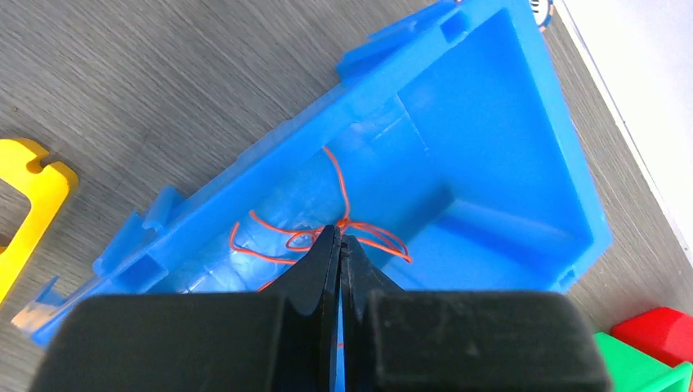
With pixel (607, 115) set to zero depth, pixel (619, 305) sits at 0.072 m.
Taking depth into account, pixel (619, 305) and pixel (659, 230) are 0.100 m apart.
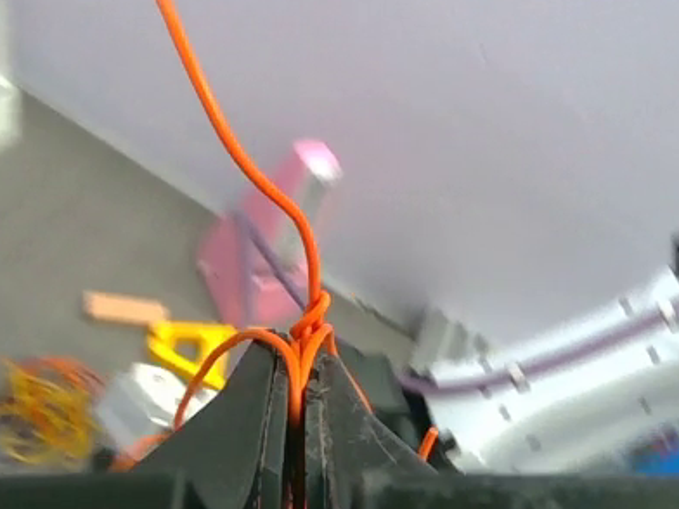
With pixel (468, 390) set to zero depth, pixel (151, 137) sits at 0.425 m.
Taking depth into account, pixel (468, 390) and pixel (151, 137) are 0.571 m apart.
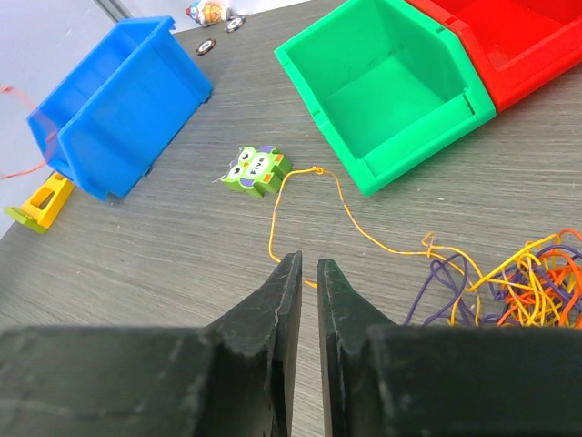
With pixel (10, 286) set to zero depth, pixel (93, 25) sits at 0.237 m.
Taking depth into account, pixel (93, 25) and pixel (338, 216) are 0.742 m apart.
